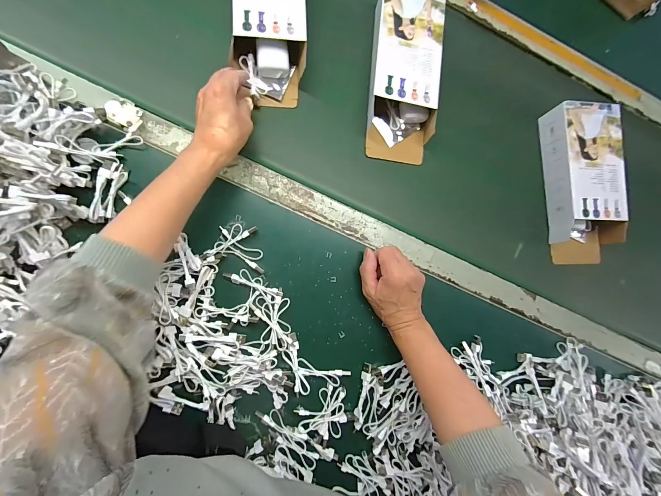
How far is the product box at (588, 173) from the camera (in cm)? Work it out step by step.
Opposite edges: (577, 100), (593, 264)
True size ≈ 26.9 cm
Size in the image = √((593 − 577)² + (264 − 100)²) = 165 px
Focal length ≈ 290 px
Distance from the camera = focal length × true size / size in the image = 290 × 26.9 / 165 = 47.3 cm
